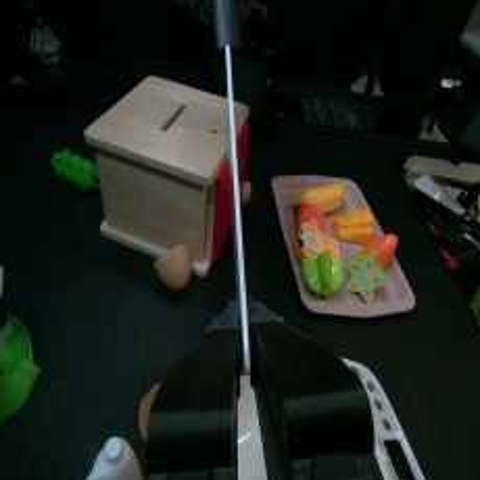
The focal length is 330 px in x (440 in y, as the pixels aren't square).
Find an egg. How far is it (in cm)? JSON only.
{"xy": [176, 268], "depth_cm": 35.9}
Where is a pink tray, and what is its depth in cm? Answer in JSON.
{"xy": [397, 297], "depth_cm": 42.1}
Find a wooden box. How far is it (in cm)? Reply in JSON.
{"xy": [159, 151], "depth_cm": 34.2}
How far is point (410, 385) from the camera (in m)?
0.350
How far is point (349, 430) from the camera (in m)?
0.071
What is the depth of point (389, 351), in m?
0.373
